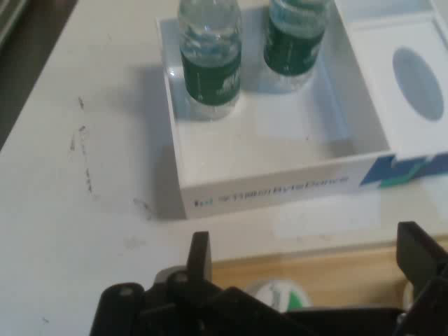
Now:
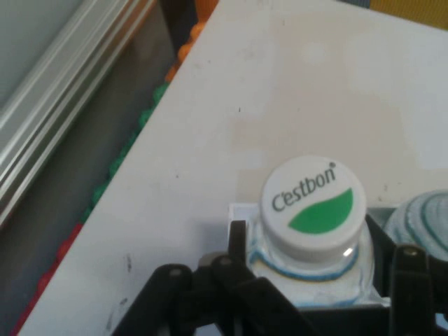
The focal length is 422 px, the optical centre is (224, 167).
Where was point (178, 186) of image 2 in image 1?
[112, 45]
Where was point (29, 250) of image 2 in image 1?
out of view
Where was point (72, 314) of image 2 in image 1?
[39, 144]
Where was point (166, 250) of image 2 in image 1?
[111, 90]
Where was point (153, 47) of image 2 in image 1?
out of view
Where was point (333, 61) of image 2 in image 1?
out of view
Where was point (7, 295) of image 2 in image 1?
out of view
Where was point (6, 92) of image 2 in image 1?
out of view
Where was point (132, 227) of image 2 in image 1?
[79, 78]
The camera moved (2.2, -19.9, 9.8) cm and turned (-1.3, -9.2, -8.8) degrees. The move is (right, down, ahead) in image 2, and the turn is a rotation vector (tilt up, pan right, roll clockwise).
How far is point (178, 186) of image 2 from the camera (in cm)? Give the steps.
In image 1: (112, 45)
Lens distortion: small
With the camera's turn undone = (112, 45) rotated by (1.3, 9.2, 8.8) degrees = (201, 27)
Disparity in y = 27 - 186 = -159 px
Pixels from centre = 27 - 167 = -140 px
Depth = (focal length * move down - pixels from centre * move ahead) / disparity = (422 * (-19.9) - (-140) * 9.8) / (-159) = (-8397.8 - (-1372)) / (-159) = -7025.8 / (-159) = 44.2 cm
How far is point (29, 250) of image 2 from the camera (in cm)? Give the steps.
In image 1: out of view, so can't triangulate
Depth by eye ~ 61.6 cm
